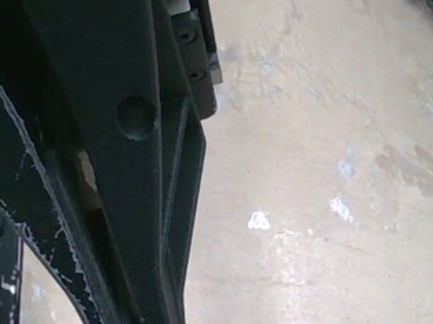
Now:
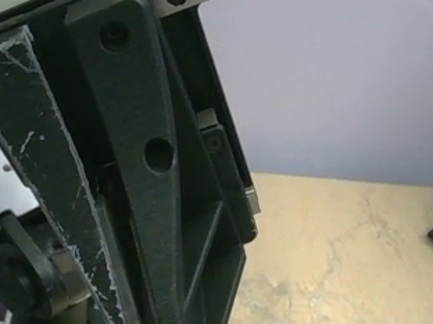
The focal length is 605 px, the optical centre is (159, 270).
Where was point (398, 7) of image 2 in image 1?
out of view
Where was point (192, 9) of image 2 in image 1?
moved
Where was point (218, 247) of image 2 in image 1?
moved
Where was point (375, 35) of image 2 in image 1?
out of view
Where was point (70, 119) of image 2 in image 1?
moved
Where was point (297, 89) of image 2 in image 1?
out of view
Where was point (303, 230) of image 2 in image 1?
out of view
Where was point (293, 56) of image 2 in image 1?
out of view
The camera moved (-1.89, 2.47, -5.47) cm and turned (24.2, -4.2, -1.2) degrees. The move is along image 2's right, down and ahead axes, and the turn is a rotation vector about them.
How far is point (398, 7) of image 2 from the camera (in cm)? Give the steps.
Same point in image 1: out of view, so can't triangulate
Depth: about 59.8 cm
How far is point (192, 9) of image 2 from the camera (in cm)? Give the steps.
Same point in image 1: it moved, so can't triangulate
Depth: about 17.7 cm
